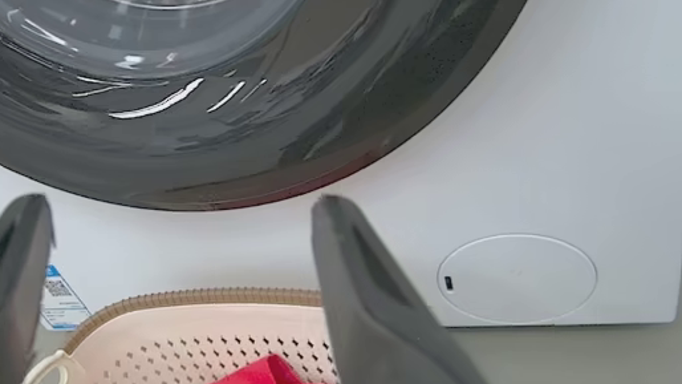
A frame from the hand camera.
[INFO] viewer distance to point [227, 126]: 417 millimeters
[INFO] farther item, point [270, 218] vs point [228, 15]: point [270, 218]
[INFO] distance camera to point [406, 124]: 396 millimeters
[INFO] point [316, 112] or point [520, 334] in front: point [316, 112]
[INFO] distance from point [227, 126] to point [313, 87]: 68 millimeters
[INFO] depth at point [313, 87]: 385 millimeters
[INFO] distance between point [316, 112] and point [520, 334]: 320 millimeters
